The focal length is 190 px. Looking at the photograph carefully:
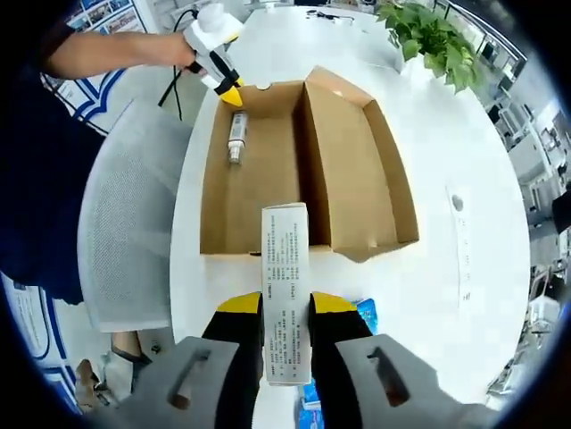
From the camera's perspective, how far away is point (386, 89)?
1.294ft

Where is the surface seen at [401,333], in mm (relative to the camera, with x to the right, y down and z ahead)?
(202, 215, 229)

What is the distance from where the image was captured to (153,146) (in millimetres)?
302

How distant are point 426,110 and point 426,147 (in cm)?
16.5

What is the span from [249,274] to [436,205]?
1.250ft

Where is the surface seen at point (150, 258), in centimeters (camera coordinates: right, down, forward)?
(-24.8, 8.7, 27.0)

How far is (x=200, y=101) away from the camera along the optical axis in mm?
1446

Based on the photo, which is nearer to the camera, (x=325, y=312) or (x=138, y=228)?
(x=325, y=312)

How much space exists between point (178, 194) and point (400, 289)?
1.445 feet

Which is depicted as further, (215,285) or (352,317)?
(215,285)

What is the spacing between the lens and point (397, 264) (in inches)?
10.56

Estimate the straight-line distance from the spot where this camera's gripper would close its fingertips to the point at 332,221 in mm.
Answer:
98

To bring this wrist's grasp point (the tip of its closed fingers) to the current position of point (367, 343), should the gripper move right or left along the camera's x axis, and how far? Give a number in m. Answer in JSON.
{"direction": "right", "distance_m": 0.020}

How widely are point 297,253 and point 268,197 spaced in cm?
21.0

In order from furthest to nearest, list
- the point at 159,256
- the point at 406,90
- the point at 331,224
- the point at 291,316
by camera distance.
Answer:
the point at 406,90 → the point at 159,256 → the point at 331,224 → the point at 291,316

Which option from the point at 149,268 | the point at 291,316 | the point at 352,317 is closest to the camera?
the point at 352,317

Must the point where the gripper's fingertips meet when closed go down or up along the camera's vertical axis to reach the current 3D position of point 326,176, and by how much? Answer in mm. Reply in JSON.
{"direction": "up", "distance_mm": 97}

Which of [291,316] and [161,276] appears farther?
[161,276]

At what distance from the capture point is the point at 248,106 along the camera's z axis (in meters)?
0.32

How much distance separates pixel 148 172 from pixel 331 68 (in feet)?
1.81

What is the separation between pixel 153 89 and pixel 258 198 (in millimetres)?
2100

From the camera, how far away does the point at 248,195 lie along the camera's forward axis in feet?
1.02

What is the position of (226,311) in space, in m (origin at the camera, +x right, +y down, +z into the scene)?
(-0.032, 0.053, 0.085)

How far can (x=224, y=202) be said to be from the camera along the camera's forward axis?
0.30 meters

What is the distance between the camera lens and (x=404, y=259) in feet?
0.88

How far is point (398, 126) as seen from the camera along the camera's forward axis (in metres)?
0.35

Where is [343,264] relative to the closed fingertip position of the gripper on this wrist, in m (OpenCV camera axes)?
(0.079, 0.027, 0.148)
